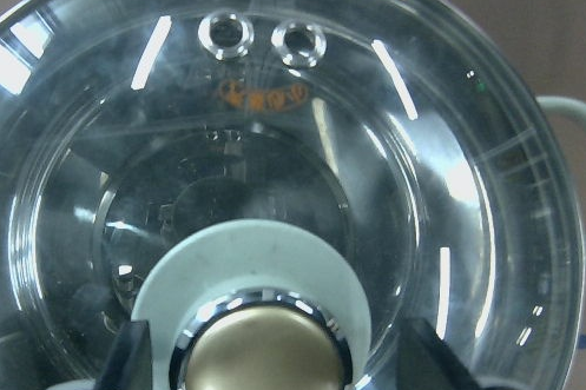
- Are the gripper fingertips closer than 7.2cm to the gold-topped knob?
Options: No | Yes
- Yes
